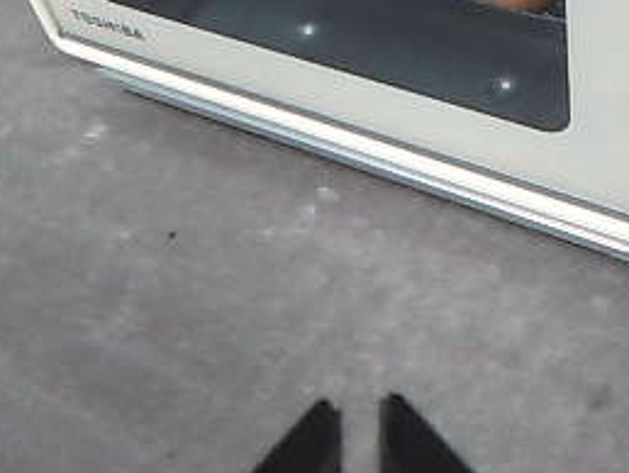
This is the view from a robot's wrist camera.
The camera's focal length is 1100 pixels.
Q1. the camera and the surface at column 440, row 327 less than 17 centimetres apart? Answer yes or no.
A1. No

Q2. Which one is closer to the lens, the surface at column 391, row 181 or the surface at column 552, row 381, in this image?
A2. The surface at column 552, row 381

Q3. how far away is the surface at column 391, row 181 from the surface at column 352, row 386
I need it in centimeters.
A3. 10 centimetres

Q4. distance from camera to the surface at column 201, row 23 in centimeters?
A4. 45 centimetres

